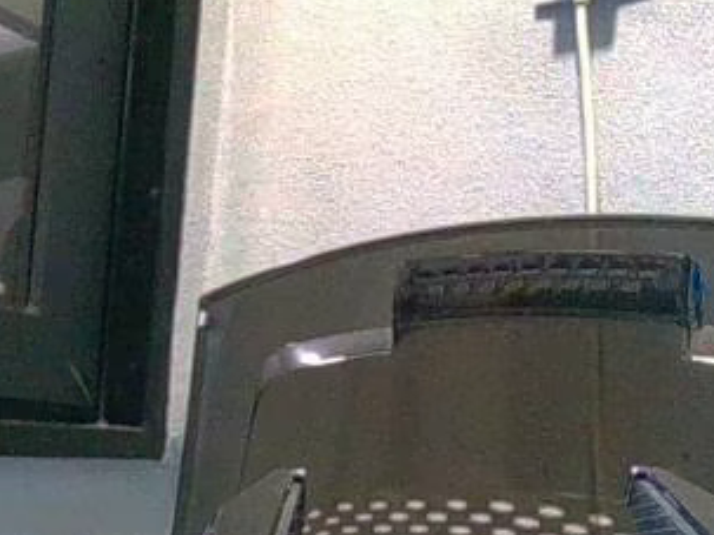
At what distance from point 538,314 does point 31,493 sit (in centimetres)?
37.3

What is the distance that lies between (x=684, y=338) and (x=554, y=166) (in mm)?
259

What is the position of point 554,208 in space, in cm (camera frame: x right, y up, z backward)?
(12.8, 3.8, -62.7)

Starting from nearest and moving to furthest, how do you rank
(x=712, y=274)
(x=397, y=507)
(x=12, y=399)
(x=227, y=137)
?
(x=712, y=274) → (x=397, y=507) → (x=12, y=399) → (x=227, y=137)

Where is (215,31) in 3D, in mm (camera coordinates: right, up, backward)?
(-113, 187, -792)

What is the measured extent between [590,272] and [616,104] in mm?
238

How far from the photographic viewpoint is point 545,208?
0.630m

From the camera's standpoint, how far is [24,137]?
0.677m

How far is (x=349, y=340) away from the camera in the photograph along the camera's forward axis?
48.2 centimetres

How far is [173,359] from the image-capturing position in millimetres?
709

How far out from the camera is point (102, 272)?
0.711 m

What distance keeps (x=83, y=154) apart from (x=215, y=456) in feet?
0.966

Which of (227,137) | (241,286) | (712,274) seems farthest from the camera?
(227,137)

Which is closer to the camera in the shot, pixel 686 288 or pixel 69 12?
pixel 686 288

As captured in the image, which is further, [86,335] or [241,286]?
[86,335]

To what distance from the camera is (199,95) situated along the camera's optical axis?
0.773 meters

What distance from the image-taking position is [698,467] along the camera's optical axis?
382 mm

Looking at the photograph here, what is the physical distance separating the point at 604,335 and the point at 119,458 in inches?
15.37

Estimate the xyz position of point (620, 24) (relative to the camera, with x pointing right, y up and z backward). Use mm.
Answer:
(169, 154, -628)

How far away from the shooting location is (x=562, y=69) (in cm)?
64.3

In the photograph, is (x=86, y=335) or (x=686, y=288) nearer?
(x=686, y=288)

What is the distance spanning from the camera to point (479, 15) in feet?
2.249

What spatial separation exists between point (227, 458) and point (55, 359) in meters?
0.214
